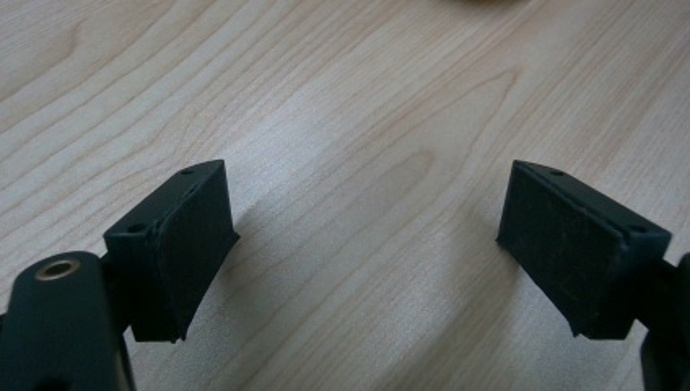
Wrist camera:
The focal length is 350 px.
Tell which is farther away: the spot at pixel 593,209 or the spot at pixel 95,49. spot at pixel 95,49
how far behind the spot at pixel 319,318, depth-wise, is the spot at pixel 104,23? [cm] 4.0
what depth is the spot at pixel 310,339 at
[cm] 9.5
